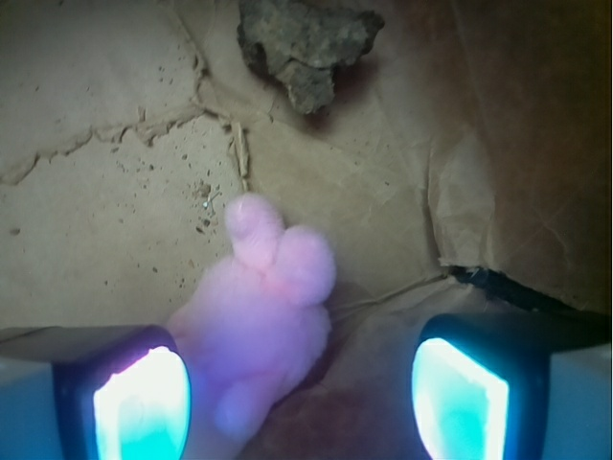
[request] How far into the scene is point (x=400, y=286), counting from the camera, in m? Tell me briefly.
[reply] Relative to the camera, point (x=400, y=286) sits at a depth of 0.136 m.
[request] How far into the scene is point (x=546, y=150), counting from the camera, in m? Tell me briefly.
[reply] Relative to the camera, point (x=546, y=150) sits at a depth of 0.096 m.
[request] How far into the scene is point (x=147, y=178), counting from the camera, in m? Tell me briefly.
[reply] Relative to the camera, point (x=147, y=178) sits at a depth of 0.127 m.
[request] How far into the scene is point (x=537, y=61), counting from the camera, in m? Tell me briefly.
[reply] Relative to the camera, point (x=537, y=61) sits at a depth of 0.089 m.
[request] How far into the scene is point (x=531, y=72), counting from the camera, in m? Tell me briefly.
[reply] Relative to the camera, point (x=531, y=72) sits at a depth of 0.092 m.
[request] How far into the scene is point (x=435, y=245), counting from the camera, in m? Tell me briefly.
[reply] Relative to the camera, point (x=435, y=245) sits at a depth of 0.134 m.
